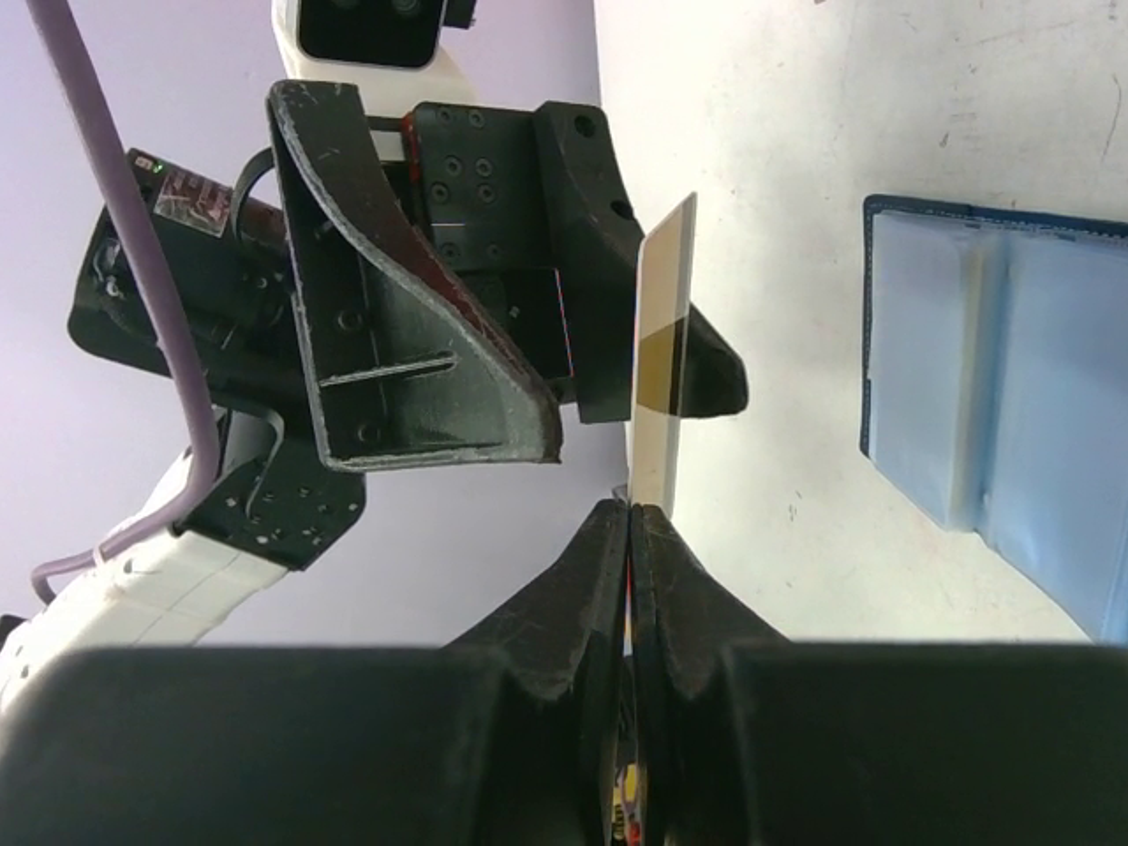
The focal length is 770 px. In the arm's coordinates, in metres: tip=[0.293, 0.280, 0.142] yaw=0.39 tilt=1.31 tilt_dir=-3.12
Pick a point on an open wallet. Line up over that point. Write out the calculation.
Open wallet: pixel (1100, 425)
Going straight down, the gripper lands at: (1116, 431)
Gap right in the image ≈ -0.005 m
Gap up in the image ≈ -0.001 m
Image right, in the arm's axes = (cos(yaw), sin(yaw)) = (cos(0.39), sin(0.39)) = (0.925, 0.380)
Image up, in the arm's axes = (-sin(yaw), cos(yaw)) = (-0.380, 0.925)
Move = gap right × image right + gap up × image up = -0.005 × (0.925, 0.380) + (-0.001) × (-0.380, 0.925) = (-0.004, -0.003) m
Target = tip + move = (0.293, 0.280) + (-0.004, -0.003) = (0.289, 0.277) m
Distance to move = √((-0.004)² + (-0.003)²) = 0.005 m
Lined up already (within 0.02 m)? 0.005 < 0.02, so yes
